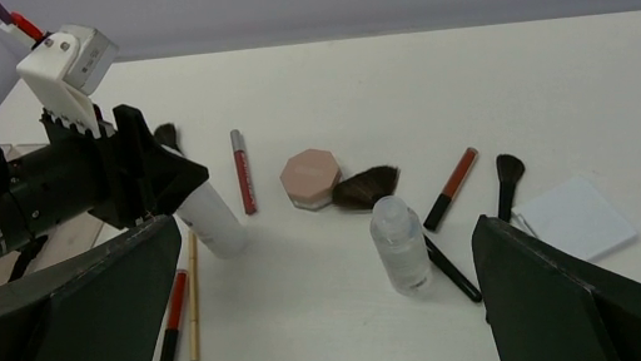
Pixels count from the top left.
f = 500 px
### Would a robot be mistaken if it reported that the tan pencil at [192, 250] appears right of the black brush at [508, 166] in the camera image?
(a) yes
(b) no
a

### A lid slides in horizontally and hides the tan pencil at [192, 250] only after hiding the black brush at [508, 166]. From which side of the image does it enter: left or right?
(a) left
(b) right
b

